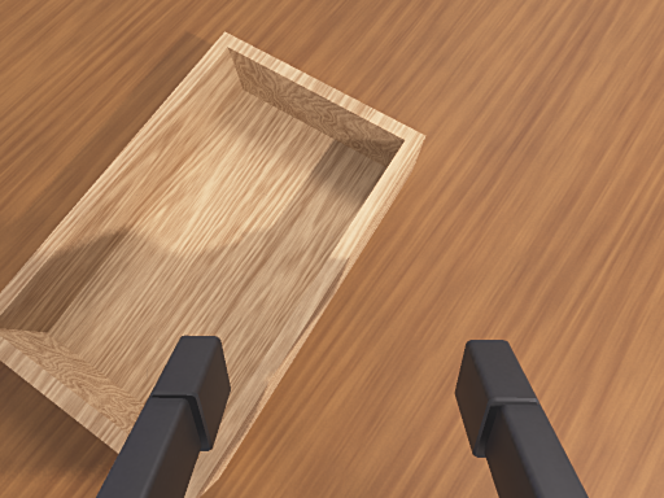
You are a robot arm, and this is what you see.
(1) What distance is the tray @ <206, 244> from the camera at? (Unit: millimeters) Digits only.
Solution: 171
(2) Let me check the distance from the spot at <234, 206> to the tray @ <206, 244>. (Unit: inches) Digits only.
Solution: 0.8
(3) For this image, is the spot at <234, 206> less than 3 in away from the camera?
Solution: No
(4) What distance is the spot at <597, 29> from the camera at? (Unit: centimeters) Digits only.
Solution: 20.3
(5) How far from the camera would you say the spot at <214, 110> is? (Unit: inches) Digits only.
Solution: 7.2
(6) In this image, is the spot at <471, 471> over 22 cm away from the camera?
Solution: No
